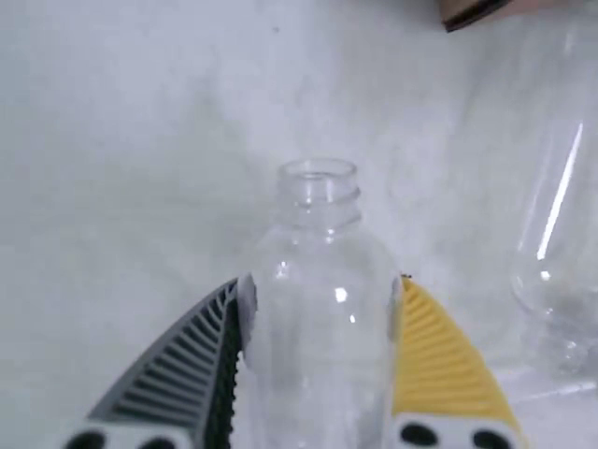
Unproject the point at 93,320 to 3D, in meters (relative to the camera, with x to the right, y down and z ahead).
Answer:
(-0.086, 0.039, 0.176)

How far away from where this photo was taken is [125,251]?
0.550 ft

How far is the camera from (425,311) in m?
0.121

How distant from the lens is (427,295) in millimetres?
129

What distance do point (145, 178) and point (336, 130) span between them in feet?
0.242

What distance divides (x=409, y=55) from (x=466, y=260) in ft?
0.253

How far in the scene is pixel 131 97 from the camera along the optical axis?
0.153 metres

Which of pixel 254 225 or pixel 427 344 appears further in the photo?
pixel 254 225

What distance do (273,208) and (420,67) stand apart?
0.071 meters

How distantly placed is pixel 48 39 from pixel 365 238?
0.134 m

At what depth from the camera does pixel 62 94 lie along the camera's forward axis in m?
0.154

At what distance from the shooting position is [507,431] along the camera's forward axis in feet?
0.262

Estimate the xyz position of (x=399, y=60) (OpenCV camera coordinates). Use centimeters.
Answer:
(3.3, -5.6, 14.4)

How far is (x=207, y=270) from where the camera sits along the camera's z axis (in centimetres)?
16.7

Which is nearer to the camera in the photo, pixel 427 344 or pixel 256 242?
pixel 427 344

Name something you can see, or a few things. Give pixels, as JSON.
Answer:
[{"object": "uncapped clear bottle", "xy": [318, 200]}]

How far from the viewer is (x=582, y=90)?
0.143 m
